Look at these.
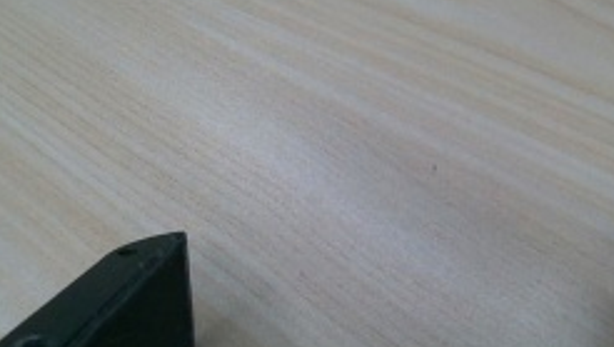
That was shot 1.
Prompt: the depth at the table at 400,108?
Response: 12.8cm.

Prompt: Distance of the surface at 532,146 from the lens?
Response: 11.9cm.

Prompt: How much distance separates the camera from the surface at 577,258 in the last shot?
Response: 10.4cm.

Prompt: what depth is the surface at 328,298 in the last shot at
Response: 10.5cm.

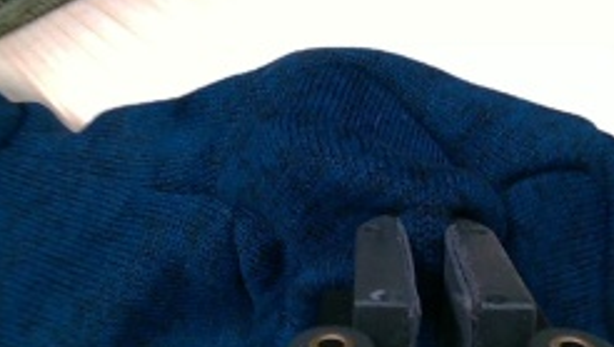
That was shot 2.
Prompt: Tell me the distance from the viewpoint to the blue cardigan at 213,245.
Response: 15.0cm.

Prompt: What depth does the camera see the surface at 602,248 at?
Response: 13.9cm.

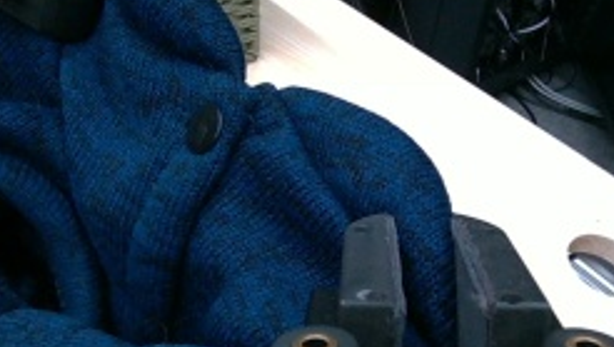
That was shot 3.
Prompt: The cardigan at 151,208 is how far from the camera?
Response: 10.9cm.

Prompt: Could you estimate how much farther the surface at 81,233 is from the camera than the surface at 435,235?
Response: 3.9cm.

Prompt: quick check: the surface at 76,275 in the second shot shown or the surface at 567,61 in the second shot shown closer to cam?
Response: The surface at 76,275 in the second shot shown.

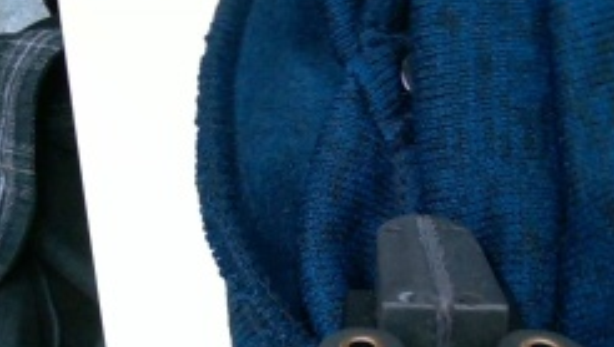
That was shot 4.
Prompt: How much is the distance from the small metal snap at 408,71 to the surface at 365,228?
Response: 4.2cm.

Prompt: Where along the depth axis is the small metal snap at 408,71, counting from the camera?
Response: 12.6cm.

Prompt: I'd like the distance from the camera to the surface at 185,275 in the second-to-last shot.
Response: 11.2cm.

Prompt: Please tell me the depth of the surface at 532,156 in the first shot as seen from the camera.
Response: 11.8cm.

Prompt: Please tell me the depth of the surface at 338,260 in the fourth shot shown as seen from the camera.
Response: 9.8cm.

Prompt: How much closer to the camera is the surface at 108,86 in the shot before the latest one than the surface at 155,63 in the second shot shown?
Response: 10.7cm.

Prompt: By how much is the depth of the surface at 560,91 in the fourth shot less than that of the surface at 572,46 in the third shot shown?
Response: 164.5cm.

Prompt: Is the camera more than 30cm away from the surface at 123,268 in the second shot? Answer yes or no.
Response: No.

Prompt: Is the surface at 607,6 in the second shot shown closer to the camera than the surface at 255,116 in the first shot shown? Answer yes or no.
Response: No.

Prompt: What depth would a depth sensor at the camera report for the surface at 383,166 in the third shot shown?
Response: 10.5cm.

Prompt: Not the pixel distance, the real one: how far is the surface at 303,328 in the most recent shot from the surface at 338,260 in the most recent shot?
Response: 1.3cm.

